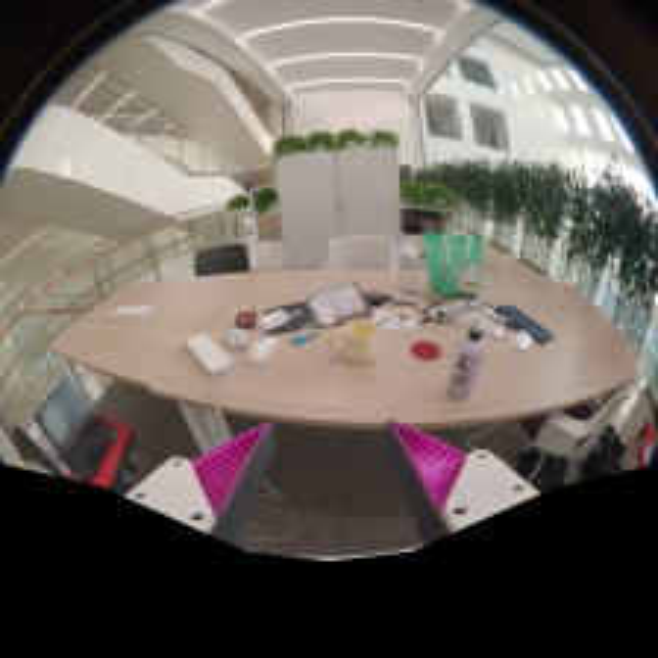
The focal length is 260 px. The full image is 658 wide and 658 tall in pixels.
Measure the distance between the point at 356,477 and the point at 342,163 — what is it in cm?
329.6

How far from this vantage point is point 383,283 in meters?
1.181

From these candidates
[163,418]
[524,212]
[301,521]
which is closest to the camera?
[301,521]

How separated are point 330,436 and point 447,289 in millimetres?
1211

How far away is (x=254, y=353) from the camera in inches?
28.11

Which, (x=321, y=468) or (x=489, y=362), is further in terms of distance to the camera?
(x=321, y=468)

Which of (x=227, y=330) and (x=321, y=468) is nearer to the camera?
(x=227, y=330)

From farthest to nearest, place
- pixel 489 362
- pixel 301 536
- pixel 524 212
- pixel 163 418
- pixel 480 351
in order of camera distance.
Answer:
pixel 524 212, pixel 163 418, pixel 301 536, pixel 489 362, pixel 480 351

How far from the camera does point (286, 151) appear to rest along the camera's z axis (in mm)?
2757

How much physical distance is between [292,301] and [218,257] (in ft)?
3.639

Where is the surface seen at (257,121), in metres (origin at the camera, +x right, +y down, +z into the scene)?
(-2.081, -5.824, 5.244)

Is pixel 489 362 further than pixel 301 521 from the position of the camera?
No

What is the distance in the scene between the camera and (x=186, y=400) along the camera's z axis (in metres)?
0.588

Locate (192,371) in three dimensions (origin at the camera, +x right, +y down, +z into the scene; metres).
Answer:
(-0.412, 0.132, 0.681)

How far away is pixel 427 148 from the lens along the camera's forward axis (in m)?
5.574

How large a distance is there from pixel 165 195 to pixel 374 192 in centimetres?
347.1

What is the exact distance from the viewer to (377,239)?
139.3 centimetres

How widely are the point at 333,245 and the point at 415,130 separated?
6.937 m

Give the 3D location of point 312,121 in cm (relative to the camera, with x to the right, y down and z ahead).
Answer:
(-52.8, -617.0, 582.0)

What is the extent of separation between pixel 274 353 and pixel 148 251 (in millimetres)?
3910

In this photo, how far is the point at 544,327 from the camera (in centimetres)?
74.7

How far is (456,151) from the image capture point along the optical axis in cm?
497.6

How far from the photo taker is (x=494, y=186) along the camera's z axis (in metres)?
3.027
